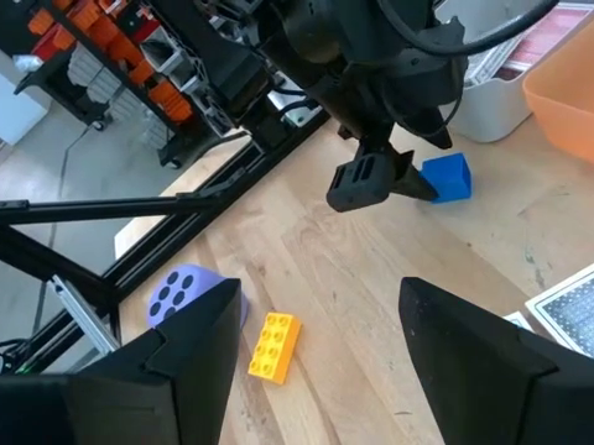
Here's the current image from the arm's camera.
distance from camera to pixel x=260, y=389 - 39.1 cm
pixel x=147, y=179 distance from lens - 272.3 cm
pixel x=314, y=329 vs pixel x=248, y=165 nearer - pixel x=314, y=329
pixel x=88, y=233 to pixel x=348, y=265 depth separation - 237.6 cm
pixel x=468, y=404 range from camera - 7.5 cm
